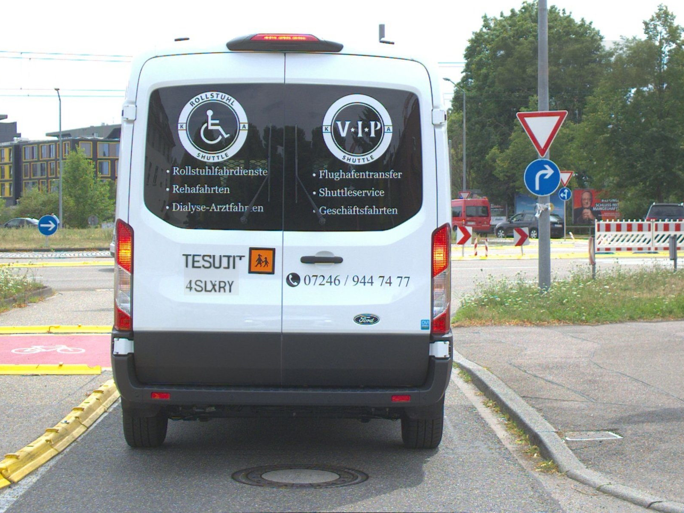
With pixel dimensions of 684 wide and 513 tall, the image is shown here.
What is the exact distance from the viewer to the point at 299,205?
26.2ft

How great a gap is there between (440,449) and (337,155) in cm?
199

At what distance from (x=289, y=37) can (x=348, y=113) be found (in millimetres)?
519

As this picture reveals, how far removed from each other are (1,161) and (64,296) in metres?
2.65

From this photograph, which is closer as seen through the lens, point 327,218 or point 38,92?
point 327,218

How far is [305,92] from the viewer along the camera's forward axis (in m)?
8.01

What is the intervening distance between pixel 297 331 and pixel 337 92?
1.32m

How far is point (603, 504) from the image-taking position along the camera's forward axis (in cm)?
776

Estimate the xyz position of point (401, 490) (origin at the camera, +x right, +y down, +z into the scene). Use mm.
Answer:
(324, 1276, 8026)

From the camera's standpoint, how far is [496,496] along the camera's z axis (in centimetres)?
780

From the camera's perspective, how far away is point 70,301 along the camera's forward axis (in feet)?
77.4

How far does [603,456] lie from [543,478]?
66cm

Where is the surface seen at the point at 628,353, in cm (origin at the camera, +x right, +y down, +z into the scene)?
(299, 100, 1530)

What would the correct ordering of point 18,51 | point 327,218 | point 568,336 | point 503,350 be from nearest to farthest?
point 327,218 → point 18,51 → point 503,350 → point 568,336

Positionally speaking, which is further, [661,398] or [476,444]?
[661,398]

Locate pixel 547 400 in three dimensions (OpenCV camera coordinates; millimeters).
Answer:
(1567, 1087, 11160)

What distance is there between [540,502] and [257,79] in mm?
2700

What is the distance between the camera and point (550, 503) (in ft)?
25.4

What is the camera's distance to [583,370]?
13.2 m

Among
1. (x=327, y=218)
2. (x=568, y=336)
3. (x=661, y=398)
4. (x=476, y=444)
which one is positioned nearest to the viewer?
(x=327, y=218)

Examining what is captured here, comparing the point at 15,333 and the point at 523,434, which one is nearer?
the point at 523,434

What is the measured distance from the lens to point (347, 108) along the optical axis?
805cm

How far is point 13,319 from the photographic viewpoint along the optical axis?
19933 millimetres
